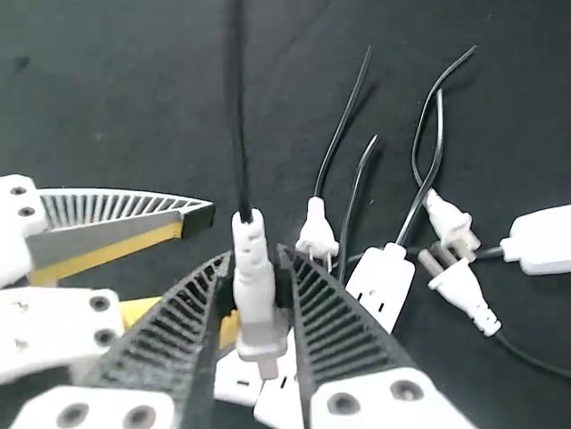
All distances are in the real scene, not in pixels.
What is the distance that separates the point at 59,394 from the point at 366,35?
336mm

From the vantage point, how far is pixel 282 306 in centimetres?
12.4

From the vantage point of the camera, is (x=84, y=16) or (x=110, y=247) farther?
(x=84, y=16)

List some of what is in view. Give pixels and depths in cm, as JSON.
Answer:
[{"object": "white two-prong plug", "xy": [252, 300], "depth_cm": 11.8}]

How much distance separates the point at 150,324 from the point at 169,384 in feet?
0.065

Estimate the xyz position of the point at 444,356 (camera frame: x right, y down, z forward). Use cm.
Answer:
(7.8, 7.3, 21.0)

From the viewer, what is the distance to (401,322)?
223 millimetres

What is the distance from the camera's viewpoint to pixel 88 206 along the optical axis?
0.148 m

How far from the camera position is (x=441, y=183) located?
266mm

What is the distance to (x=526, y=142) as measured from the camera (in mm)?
264

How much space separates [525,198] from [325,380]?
0.216 metres

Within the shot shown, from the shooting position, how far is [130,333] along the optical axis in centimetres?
9.4

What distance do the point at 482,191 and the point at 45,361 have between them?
24.4 cm

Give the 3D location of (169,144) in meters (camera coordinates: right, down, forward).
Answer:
(-0.102, -0.057, 0.327)

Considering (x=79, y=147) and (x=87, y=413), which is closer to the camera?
(x=87, y=413)

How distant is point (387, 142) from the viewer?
29.0cm

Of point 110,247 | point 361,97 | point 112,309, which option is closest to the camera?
point 112,309

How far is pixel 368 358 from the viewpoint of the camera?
3.42 inches
